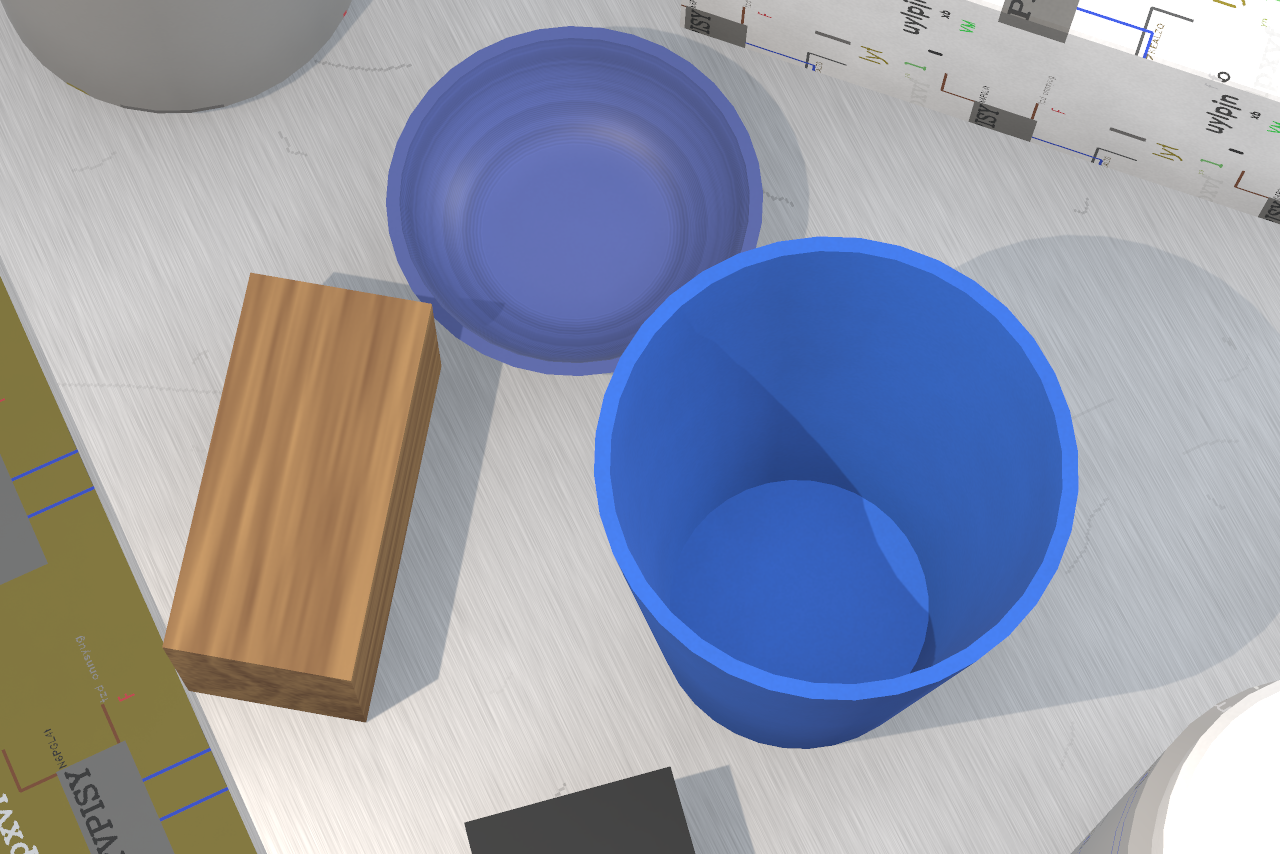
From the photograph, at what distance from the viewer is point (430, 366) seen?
64.3 centimetres

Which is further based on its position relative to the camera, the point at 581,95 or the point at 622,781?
the point at 581,95

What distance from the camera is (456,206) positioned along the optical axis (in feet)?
2.194

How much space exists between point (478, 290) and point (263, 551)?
8.9cm

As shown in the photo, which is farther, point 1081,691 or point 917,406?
point 1081,691

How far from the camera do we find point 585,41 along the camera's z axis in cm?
66.4

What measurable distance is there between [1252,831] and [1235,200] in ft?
0.725

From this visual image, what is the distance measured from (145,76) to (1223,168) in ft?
0.800

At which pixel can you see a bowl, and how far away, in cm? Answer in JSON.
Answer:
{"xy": [567, 194], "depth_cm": 67.3}

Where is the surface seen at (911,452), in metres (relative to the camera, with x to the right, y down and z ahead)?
(0.058, 0.005, 0.619)

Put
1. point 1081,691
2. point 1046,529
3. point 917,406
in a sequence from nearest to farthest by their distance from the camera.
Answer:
point 1046,529, point 917,406, point 1081,691

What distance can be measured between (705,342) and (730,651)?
0.094 m

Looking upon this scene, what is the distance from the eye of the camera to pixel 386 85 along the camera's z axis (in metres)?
0.686

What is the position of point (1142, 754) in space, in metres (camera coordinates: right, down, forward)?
(0.110, 0.072, 0.639)

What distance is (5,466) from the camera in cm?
152.1

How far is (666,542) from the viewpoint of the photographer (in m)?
0.629

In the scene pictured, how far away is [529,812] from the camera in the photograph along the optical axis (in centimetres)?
60.5

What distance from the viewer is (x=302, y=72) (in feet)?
2.252
